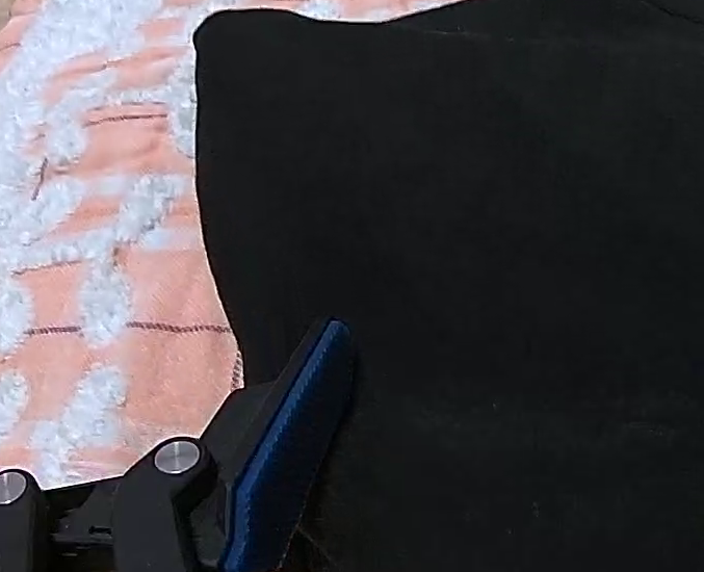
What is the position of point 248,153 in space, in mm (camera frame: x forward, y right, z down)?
(149, -26, -30)

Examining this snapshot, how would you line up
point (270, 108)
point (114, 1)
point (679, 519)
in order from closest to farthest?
point (679, 519), point (270, 108), point (114, 1)

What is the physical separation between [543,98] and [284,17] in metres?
0.075

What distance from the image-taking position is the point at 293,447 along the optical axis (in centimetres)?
9.5

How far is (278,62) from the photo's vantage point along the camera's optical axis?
0.514 ft

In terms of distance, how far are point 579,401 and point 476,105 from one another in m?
0.074

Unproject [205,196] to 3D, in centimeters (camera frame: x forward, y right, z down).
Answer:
(15.0, -3.6, -2.0)

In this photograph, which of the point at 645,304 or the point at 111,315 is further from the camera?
the point at 111,315

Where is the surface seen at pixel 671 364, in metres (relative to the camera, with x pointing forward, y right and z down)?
(0.118, 0.064, 0.018)

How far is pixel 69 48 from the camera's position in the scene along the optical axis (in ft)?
0.774

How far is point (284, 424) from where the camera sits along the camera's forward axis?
0.301 ft

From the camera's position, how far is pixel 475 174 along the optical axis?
5.51 inches

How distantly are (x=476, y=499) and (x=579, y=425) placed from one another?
0.082ft

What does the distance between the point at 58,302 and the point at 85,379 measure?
26 millimetres

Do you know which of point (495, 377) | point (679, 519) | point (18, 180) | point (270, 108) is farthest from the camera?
point (18, 180)

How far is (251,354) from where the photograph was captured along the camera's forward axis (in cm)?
13.1

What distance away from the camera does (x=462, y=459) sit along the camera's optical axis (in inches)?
4.50

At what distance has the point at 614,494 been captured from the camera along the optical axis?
0.106 metres

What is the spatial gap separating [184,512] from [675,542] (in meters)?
0.082

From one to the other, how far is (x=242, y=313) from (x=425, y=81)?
71mm

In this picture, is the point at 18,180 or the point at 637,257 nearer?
the point at 637,257

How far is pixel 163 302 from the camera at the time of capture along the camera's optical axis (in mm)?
158

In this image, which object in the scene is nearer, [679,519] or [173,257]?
[679,519]
